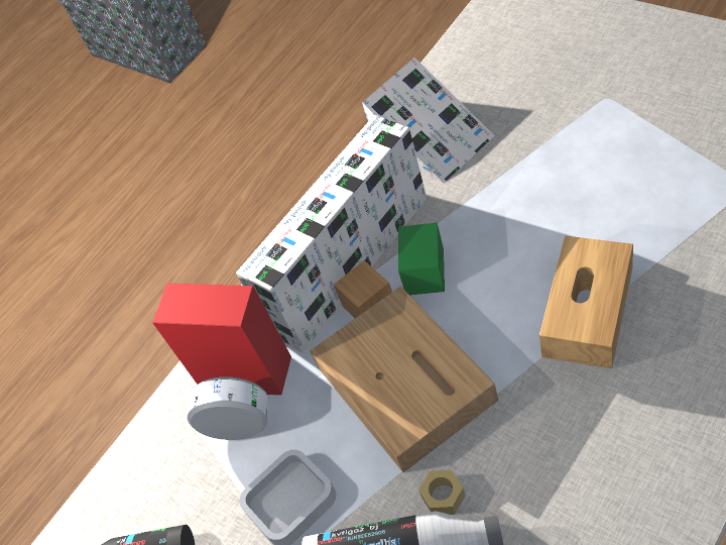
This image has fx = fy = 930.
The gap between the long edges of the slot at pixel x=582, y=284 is 1.9 cm.
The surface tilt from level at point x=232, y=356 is 90°.
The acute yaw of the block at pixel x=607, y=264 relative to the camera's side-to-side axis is 71°.
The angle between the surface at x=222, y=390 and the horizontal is 11°.
